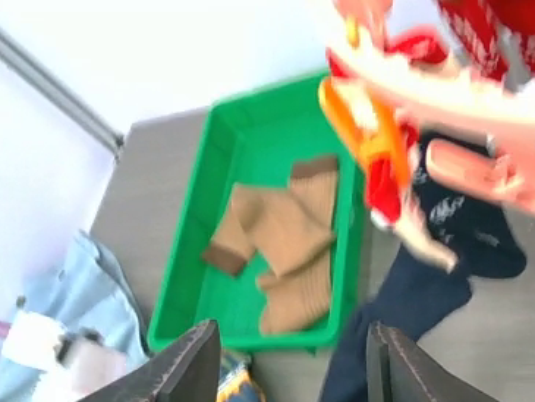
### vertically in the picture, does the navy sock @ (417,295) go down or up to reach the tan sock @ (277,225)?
up

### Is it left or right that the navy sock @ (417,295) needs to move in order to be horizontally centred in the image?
left

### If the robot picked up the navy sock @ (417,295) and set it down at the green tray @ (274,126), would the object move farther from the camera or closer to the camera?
farther

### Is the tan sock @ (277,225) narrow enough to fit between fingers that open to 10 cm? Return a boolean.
true

